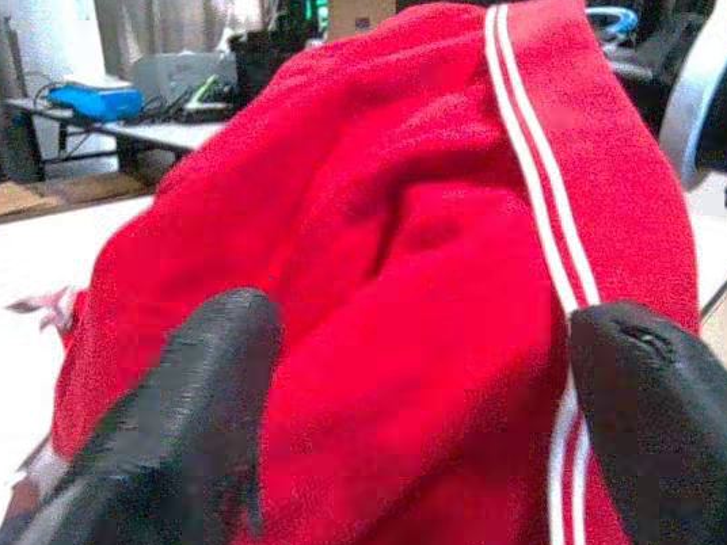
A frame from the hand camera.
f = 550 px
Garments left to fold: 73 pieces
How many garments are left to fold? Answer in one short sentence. There are 73 pieces left to fold.
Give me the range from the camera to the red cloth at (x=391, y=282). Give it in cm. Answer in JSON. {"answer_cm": 14.1}
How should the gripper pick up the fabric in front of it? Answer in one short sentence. Pinch a raised fold gently and lift slowly so the fabric doesn't slip or snag.
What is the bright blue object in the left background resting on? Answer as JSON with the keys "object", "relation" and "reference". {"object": "bright blue object", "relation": "on", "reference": "table"}
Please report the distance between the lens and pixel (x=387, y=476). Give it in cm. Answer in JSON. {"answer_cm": 12.9}
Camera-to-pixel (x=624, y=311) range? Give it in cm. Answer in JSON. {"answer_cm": 8.7}
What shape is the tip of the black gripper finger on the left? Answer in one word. Rounded
